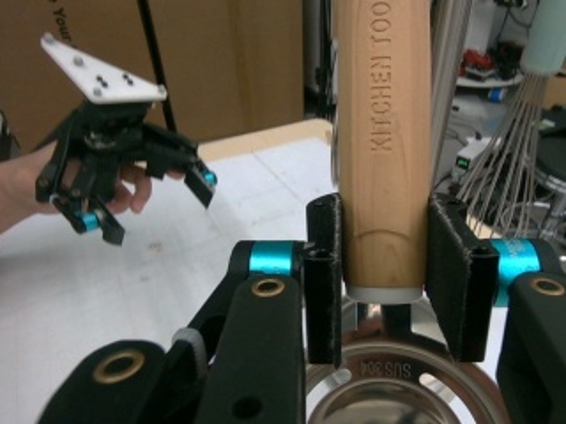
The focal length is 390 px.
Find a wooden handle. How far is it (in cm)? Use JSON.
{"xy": [382, 25], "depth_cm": 9.1}
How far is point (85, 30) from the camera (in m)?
1.586
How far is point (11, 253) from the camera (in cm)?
46.5
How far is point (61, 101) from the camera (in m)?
1.677
